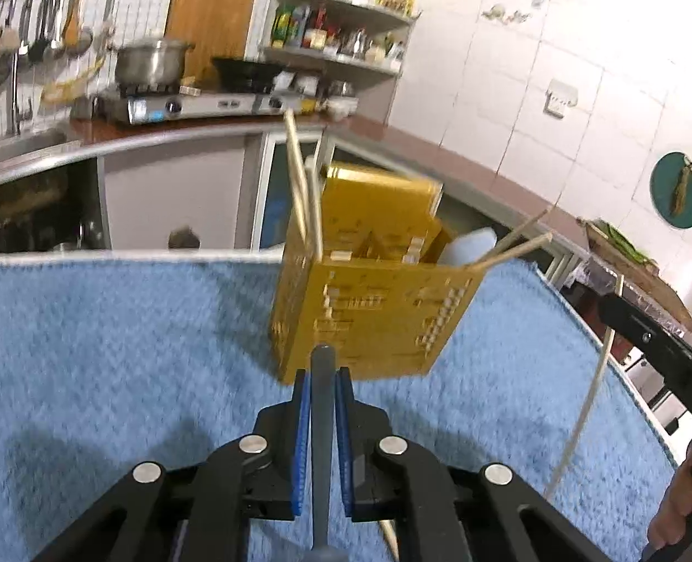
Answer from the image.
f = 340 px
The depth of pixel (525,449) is 28 centimetres.
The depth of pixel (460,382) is 34 centimetres.
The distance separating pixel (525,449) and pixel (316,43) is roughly 176 centimetres.
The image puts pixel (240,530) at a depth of 5 centimetres.
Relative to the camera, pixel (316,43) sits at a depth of 139 centimetres.
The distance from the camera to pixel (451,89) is 148 centimetres.
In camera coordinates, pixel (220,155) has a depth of 108 centimetres.
